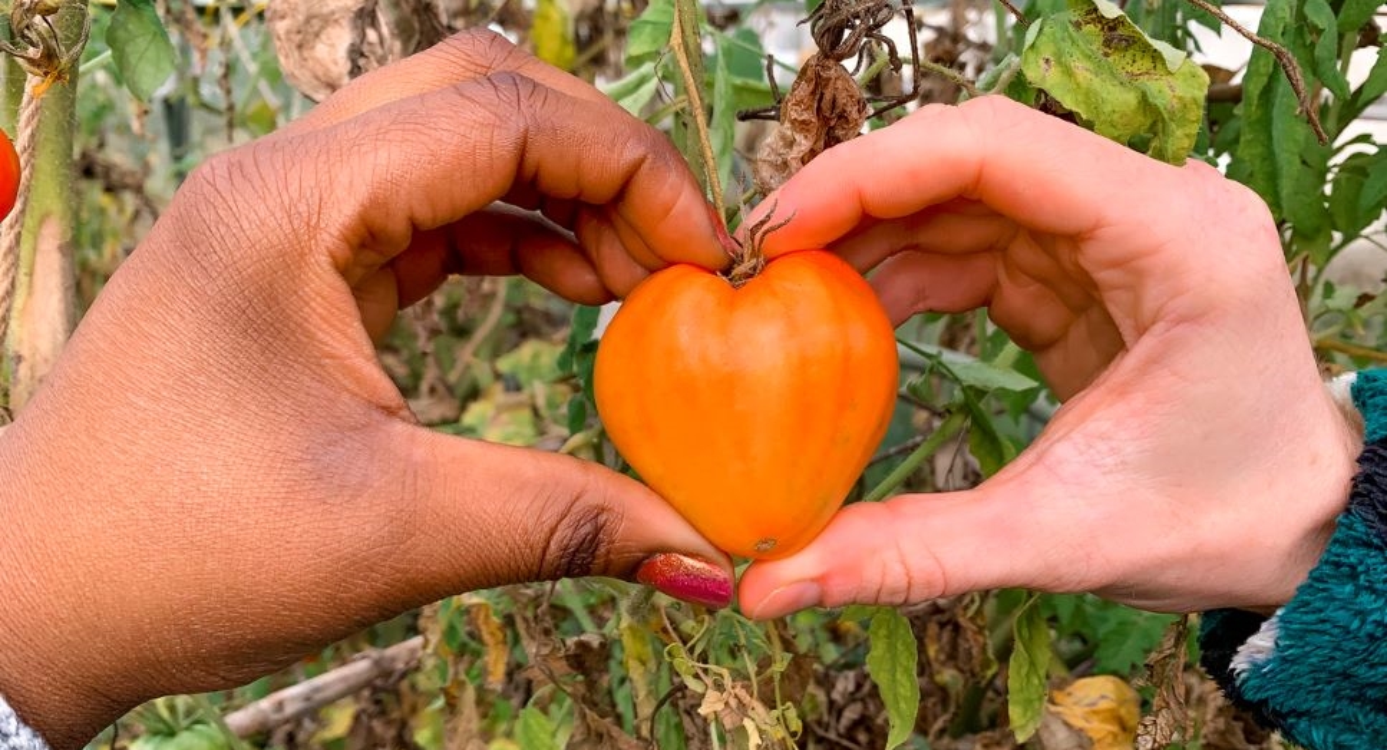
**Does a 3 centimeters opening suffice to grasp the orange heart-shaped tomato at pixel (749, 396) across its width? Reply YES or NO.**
NO

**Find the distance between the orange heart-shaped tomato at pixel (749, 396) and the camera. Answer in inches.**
16.0

